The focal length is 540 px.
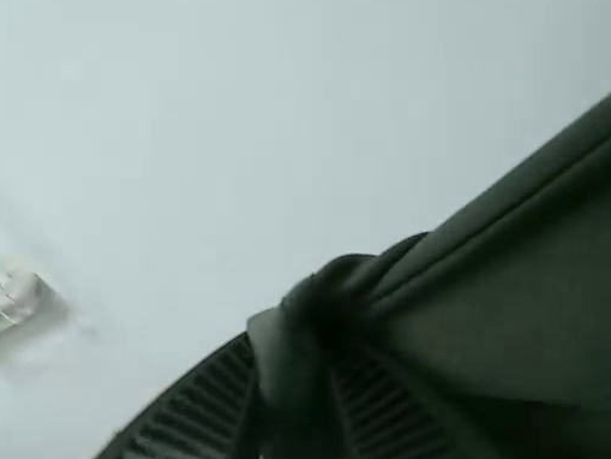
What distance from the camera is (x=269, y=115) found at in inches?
21.65

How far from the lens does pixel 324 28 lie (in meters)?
0.526

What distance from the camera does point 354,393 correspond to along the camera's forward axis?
102mm

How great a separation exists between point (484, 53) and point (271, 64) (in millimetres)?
215

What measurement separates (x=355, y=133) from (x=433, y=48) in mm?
114

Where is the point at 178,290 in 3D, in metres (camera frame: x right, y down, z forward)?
(-0.144, 0.069, 0.622)

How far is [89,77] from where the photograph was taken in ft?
1.716

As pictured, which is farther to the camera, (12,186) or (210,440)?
(12,186)

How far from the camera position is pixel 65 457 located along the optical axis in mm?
729

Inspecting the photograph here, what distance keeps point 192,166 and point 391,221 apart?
22.4 centimetres

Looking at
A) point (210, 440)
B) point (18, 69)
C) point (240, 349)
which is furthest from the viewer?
point (18, 69)

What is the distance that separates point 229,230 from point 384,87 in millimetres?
223

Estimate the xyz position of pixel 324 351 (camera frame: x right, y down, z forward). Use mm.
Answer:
(4, 27, 118)

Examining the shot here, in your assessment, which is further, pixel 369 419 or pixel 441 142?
pixel 441 142

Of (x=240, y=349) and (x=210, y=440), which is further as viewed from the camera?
(x=240, y=349)

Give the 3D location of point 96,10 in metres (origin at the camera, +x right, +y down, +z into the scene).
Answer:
(-0.189, -0.198, 0.504)

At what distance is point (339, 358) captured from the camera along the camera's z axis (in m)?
0.114

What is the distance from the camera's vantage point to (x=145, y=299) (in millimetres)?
625

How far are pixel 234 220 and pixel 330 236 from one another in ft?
0.353

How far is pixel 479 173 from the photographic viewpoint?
594mm

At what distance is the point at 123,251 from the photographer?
0.597 m

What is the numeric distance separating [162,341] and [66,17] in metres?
0.360

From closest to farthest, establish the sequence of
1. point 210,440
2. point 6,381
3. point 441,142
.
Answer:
point 210,440 → point 441,142 → point 6,381
